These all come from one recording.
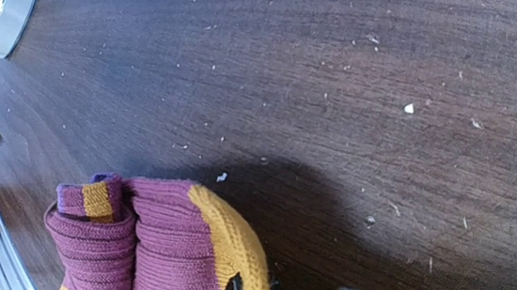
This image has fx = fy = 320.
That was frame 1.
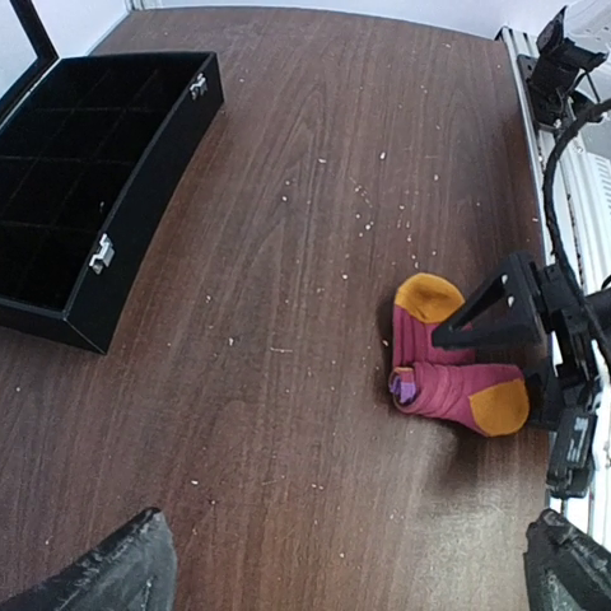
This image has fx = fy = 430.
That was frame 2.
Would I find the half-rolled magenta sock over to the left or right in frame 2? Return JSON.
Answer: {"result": "right"}
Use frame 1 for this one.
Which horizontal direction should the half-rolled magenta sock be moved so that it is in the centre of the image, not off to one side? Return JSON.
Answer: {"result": "right"}
